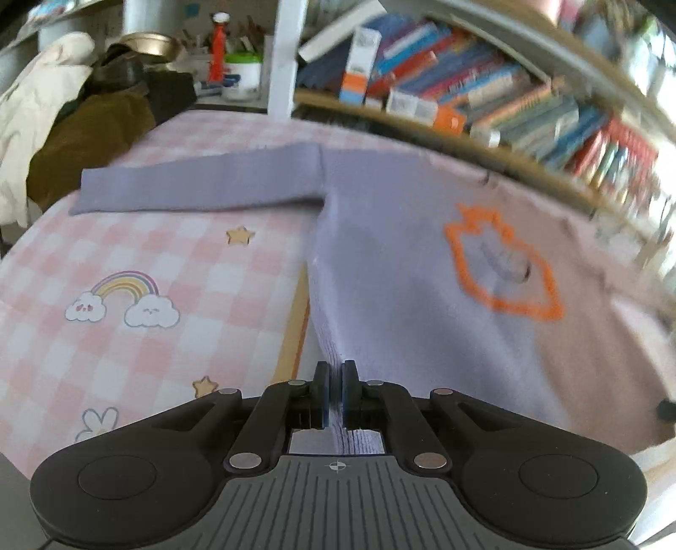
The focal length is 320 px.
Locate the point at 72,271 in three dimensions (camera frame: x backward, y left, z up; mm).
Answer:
(-203, 234, 18)

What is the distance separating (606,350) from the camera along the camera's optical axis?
24.4 centimetres

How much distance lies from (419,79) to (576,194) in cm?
39.8

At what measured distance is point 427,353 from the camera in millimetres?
204

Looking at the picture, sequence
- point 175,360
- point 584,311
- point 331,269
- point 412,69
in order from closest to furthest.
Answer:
point 175,360
point 331,269
point 584,311
point 412,69

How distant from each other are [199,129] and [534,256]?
51.2cm

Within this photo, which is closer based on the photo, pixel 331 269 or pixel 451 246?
pixel 331 269

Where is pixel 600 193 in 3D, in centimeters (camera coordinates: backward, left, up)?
(-55.4, -64.9, 24.5)

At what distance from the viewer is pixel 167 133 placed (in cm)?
40.2

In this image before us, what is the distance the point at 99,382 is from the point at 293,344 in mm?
137

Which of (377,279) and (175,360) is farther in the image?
(377,279)

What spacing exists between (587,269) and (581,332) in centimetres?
14.8

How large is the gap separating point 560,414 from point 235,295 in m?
0.27

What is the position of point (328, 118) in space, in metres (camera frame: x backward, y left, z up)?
(-0.563, 0.022, 0.346)

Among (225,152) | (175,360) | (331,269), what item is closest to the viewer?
(175,360)

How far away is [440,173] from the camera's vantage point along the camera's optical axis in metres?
0.41

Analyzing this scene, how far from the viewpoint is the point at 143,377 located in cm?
16.6

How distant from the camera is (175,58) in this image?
1.550ft

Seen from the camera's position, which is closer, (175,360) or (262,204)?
(175,360)

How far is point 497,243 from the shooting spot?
0.32 m

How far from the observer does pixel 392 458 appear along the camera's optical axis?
0.06m

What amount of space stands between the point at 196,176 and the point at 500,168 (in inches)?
29.29

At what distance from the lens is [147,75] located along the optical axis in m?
0.39
